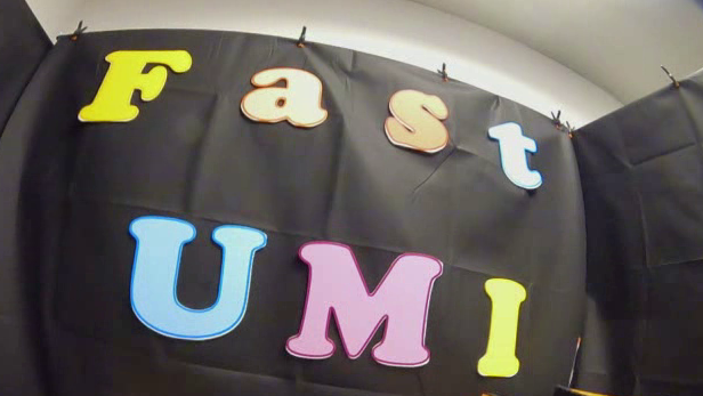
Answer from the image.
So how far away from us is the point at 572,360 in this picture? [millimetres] 918 millimetres
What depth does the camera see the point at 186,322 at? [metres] 0.71 metres
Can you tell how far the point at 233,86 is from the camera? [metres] 0.95 metres
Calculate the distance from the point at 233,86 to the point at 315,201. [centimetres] 44 centimetres
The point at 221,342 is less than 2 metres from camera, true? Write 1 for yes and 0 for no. 1
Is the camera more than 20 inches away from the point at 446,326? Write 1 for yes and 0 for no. 1
